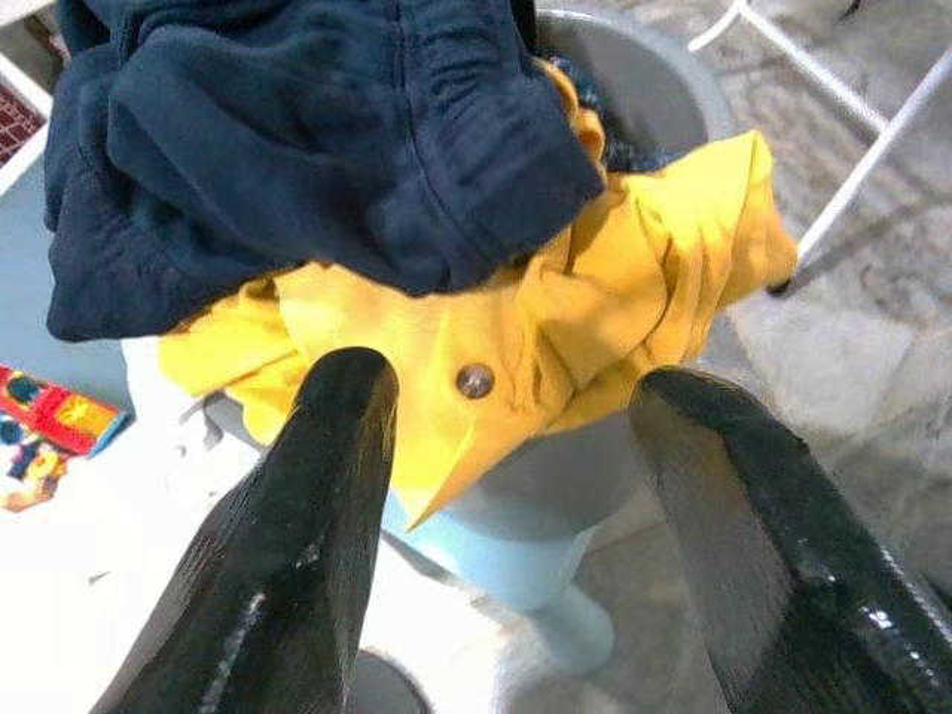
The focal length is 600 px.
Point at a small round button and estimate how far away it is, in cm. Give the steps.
Pixel: (473, 381)
Opposite edges: (455, 381), (493, 381)
Apparent size = 493 - 455 = 38 px
Physical size ≈ 1.2 cm
Depth = focal length · physical size / apparent size = 600 · 1.2 / 38 = 18.9 cm
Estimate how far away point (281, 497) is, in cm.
6.2
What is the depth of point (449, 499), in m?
0.217
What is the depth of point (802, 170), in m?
0.990
